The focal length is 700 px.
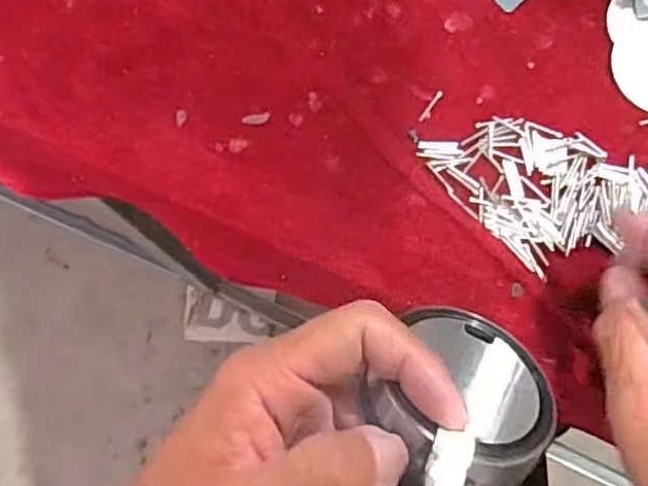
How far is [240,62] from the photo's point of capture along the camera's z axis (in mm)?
375

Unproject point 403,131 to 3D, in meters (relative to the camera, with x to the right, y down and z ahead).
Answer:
(0.042, -0.058, 0.358)

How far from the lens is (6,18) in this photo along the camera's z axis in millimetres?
387

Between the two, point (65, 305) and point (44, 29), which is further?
point (65, 305)

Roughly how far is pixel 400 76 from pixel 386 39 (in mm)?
25

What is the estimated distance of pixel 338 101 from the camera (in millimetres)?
366

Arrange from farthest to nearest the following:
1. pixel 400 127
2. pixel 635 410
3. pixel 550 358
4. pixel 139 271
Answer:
pixel 139 271 > pixel 400 127 > pixel 550 358 > pixel 635 410

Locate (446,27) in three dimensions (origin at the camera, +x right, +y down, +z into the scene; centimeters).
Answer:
(6.8, -11.9, 37.5)

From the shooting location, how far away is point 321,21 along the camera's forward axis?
37.9cm

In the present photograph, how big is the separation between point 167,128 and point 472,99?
0.16 metres

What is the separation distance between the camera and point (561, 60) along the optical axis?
1.194ft

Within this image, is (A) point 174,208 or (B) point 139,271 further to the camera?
(B) point 139,271

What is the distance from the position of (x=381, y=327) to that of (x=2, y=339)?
1.03 meters

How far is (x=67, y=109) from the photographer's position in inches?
14.87

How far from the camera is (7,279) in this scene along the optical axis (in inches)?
45.23

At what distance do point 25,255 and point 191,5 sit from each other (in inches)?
34.34

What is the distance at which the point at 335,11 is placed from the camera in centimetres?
38.1

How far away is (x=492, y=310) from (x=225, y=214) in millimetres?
141

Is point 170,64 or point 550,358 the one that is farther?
point 170,64

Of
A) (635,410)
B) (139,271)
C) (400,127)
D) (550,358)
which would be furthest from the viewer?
(139,271)

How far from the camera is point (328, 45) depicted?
0.38 metres

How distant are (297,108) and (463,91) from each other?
0.09 meters

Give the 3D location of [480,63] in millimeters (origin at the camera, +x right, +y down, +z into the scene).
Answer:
(85, -98, 366)
